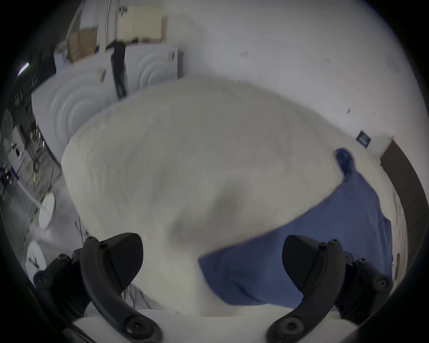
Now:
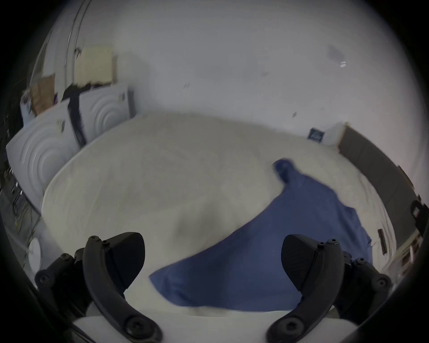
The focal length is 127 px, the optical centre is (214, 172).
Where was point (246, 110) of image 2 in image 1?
[303, 93]
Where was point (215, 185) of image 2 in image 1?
[287, 153]
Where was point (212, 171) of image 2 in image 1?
[281, 139]
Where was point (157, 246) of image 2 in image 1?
[220, 212]
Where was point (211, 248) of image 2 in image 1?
[285, 224]
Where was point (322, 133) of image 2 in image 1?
[369, 139]
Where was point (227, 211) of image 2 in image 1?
[300, 184]
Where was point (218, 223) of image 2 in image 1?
[293, 195]
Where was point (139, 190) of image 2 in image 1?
[197, 140]
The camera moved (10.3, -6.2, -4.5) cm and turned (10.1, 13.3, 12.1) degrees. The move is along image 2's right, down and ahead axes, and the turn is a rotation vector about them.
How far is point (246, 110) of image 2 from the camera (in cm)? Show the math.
In image 1: (303, 93)
Lens distortion: too large to triangulate
Estimated depth ≈ 98.5 cm
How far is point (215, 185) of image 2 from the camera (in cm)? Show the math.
In image 1: (287, 153)
Lens distortion: too large to triangulate
Estimated depth ≈ 37.9 cm
